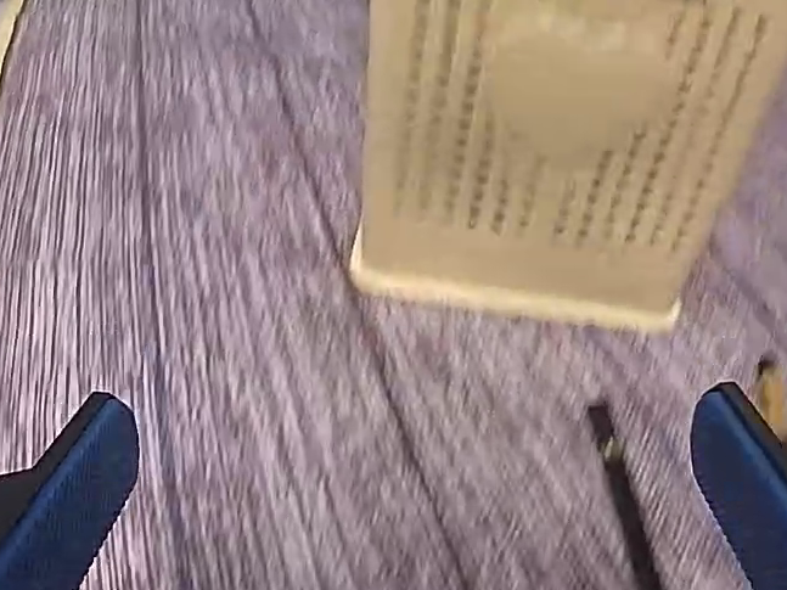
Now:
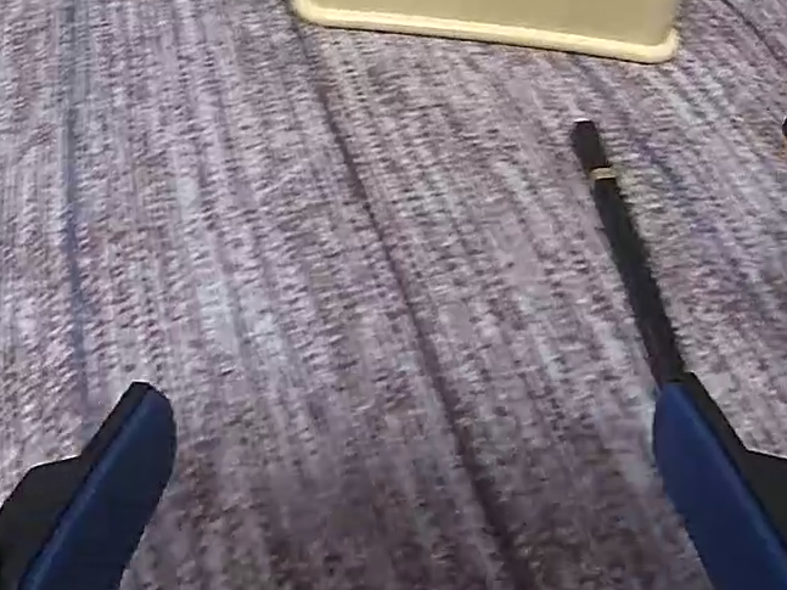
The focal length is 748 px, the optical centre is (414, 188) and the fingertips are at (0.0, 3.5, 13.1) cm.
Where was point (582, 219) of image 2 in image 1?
[593, 486]
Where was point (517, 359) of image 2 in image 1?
out of view
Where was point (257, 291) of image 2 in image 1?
[332, 546]
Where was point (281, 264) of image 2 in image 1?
[351, 524]
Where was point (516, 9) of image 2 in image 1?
[544, 285]
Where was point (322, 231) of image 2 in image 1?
[384, 496]
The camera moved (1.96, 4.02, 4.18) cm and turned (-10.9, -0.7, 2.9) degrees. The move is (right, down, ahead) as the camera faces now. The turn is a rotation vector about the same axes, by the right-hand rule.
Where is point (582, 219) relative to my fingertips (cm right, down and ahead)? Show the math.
Match in image 1: (593, 486)
Lens distortion: too large to triangulate
Estimated depth ≈ 19.1 cm
Right of the camera = (x - centre x) * depth / focal length = (582 - 414) * 19.1 / 748 = 4.3 cm
Down from the camera = (y - centre y) * depth / focal length = (219 - 188) * 19.1 / 748 = 0.8 cm
Offset = (right, down, depth) - fingertips = (4.3, 0.8, 19.1) - (0.0, 3.5, 13.1) = (4.3, -2.7, 6.0) cm
Between the fingers? no
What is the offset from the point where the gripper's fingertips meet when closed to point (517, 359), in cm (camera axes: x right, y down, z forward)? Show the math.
Match in image 1: out of view, so can't triangulate
Estimated depth ≈ 16.1 cm
Right of the camera = (x - centre x) * depth / focal length = (517 - 414) * 16.1 / 748 = 2.2 cm
Down from the camera = (y - centre y) * depth / focal length = (359 - 188) * 16.1 / 748 = 3.7 cm
Offset = (right, down, depth) - fingertips = (2.2, 3.7, 16.1) - (0.0, 3.5, 13.1) = (2.2, 0.2, 3.0) cm
Between the fingers? no
